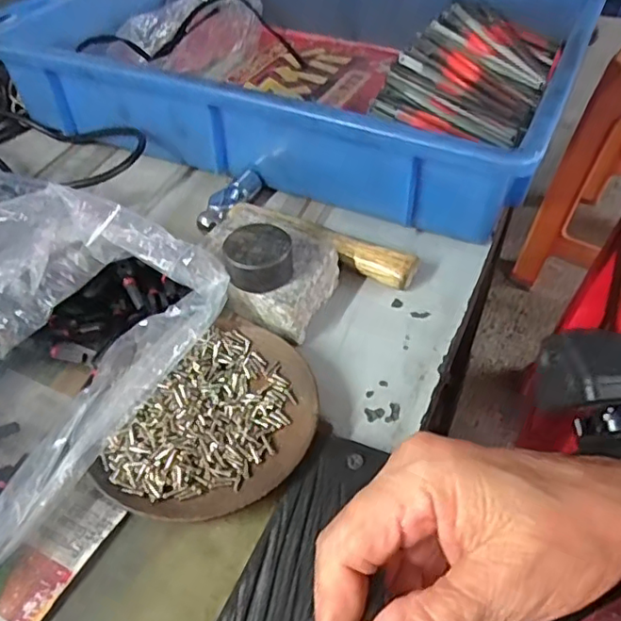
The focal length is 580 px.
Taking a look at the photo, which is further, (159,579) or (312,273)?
(312,273)

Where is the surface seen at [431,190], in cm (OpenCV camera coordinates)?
(7.7, -7.6, 37.8)

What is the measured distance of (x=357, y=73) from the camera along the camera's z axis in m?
0.569

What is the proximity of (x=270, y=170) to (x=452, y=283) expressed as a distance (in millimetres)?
155

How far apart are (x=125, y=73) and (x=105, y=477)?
11.31 inches

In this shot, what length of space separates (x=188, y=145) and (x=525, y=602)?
379 millimetres

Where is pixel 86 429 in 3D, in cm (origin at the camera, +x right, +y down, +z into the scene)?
(-10.5, 5.6, 26.8)

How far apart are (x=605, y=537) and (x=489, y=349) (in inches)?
41.34

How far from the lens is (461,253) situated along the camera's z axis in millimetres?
393

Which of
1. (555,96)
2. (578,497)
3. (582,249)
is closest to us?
(578,497)

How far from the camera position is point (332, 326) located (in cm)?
34.7

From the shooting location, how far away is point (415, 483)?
0.186 meters

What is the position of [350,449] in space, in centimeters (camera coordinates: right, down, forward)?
(1.9, 6.7, 27.6)

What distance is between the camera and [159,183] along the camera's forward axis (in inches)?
18.06

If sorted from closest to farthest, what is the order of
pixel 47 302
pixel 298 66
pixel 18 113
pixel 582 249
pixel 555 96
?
pixel 47 302 → pixel 555 96 → pixel 18 113 → pixel 298 66 → pixel 582 249

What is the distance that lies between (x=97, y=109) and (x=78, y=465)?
30.8 centimetres

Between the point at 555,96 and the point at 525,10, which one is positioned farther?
the point at 525,10

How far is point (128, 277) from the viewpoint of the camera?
0.344 metres

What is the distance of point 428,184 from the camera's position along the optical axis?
374 mm

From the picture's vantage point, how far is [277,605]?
229mm

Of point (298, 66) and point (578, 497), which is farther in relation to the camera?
point (298, 66)

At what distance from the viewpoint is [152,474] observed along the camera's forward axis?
0.262m

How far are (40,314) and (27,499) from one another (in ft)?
0.367
